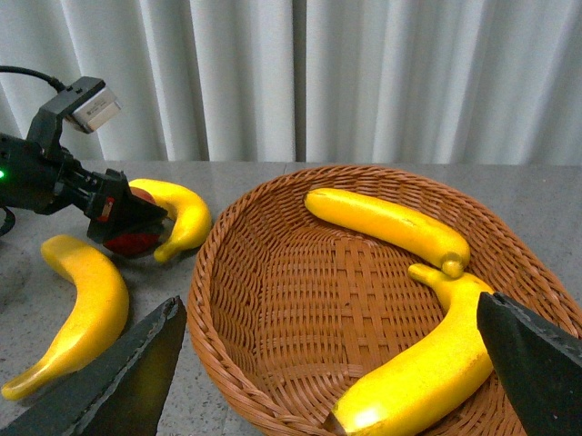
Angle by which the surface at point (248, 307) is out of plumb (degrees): 46
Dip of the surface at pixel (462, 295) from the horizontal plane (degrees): 29
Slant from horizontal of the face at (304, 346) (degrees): 3
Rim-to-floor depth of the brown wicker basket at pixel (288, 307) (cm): 6
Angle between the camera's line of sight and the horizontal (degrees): 30
